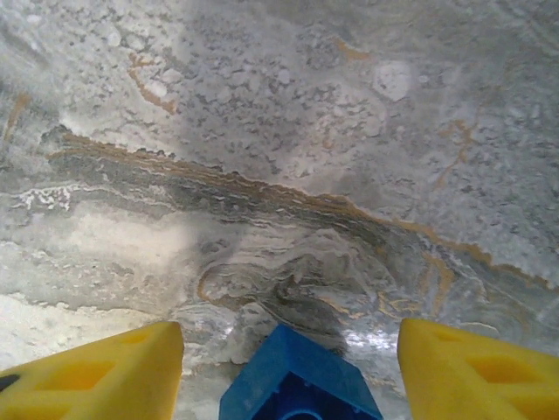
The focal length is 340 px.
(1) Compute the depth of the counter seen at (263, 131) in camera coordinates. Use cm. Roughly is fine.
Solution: 9 centimetres, roughly.
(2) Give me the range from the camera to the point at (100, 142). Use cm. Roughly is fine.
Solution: The camera is 9 centimetres from the point at (100, 142).
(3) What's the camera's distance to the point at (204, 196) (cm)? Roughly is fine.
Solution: I'd say 9 centimetres.
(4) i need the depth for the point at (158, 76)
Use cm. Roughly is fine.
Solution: Close to 8 centimetres.
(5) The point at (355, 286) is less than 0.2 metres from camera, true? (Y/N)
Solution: Y
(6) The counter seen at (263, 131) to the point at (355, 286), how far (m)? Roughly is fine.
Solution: Looks like 0.05 metres.
